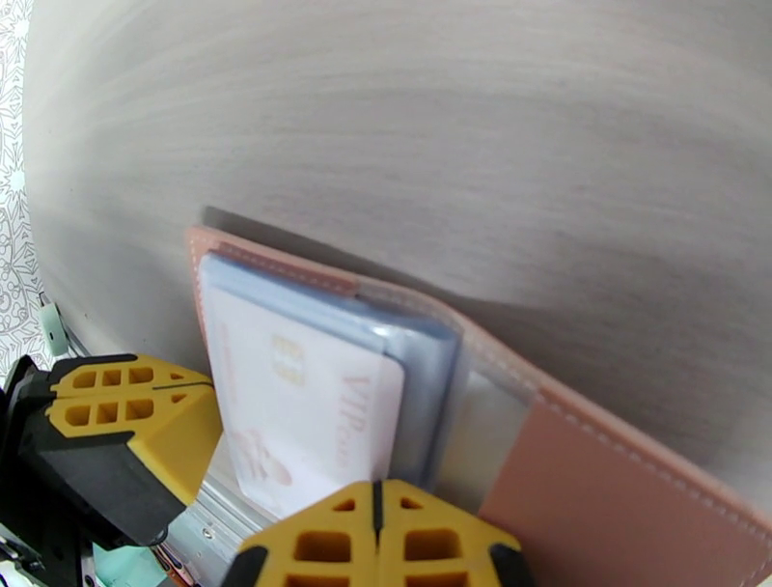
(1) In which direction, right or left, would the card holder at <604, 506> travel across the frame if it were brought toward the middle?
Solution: Left
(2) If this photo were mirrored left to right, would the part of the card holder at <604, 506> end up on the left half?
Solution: Yes
